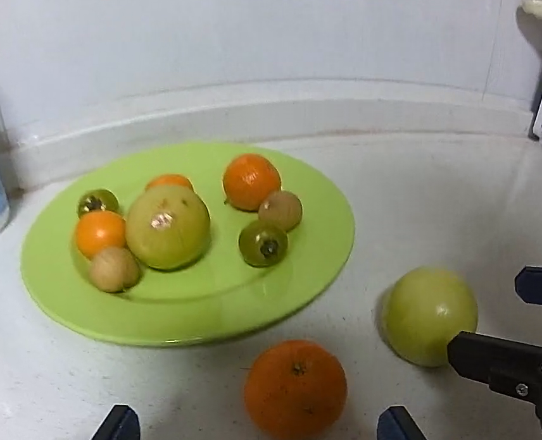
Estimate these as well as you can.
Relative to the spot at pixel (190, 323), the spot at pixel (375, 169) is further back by 18.3 cm.
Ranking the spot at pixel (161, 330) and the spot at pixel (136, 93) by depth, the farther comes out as the spot at pixel (136, 93).
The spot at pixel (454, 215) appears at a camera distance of 30.5 cm.
